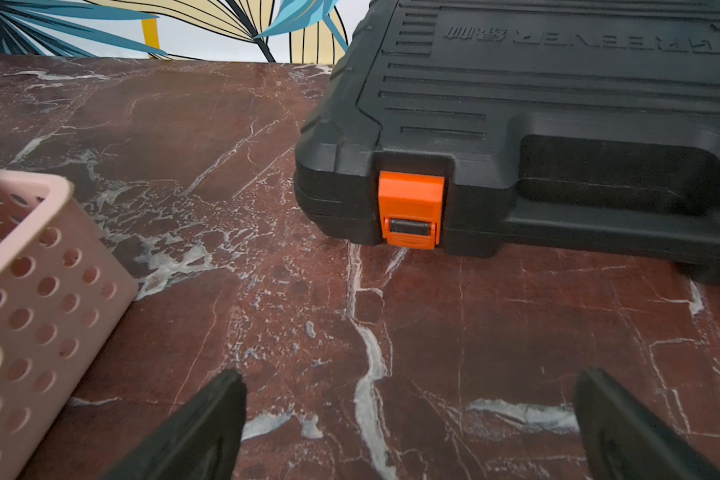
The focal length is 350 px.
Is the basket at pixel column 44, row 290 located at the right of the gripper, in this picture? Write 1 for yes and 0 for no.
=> 0
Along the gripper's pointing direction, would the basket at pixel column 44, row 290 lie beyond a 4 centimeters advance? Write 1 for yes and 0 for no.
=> 1
